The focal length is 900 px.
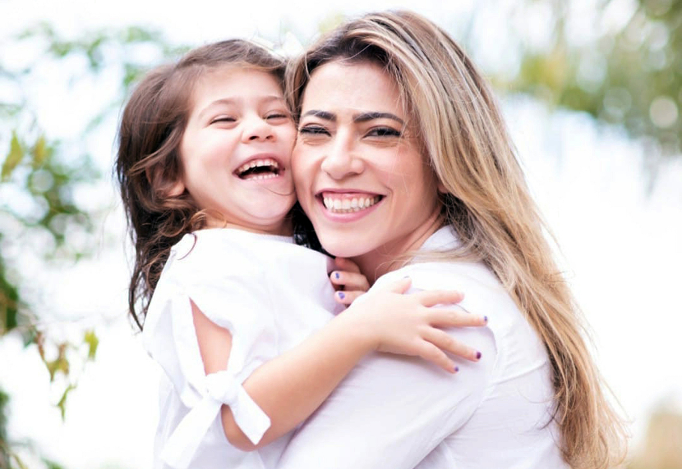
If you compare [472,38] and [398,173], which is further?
[472,38]

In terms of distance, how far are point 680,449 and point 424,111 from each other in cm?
596

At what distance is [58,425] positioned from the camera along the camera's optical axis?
3621 mm

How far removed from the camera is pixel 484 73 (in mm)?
2246

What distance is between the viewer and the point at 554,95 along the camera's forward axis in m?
3.70

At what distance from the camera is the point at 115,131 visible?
103 inches

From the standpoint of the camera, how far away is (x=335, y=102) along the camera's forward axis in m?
2.10

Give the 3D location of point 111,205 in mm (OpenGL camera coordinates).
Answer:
(-748, 95, -2922)

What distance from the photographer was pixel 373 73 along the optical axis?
2080 millimetres

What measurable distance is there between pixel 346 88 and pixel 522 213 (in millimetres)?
513

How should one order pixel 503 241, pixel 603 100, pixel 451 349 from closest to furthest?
pixel 451 349, pixel 503 241, pixel 603 100

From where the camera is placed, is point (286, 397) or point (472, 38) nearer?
point (286, 397)

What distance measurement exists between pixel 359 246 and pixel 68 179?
1915mm

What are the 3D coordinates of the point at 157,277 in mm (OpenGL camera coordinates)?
(-500, -117, -2443)

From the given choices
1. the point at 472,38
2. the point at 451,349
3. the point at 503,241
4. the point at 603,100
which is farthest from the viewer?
the point at 603,100

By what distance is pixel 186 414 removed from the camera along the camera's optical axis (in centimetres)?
200

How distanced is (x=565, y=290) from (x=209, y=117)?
100 centimetres

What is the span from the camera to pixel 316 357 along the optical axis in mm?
1771

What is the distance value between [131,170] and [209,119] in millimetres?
301

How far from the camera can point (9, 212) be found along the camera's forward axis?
11.7 ft

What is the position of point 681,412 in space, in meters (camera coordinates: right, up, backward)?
(2.73, -1.43, -7.18)

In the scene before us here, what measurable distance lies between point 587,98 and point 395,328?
321cm
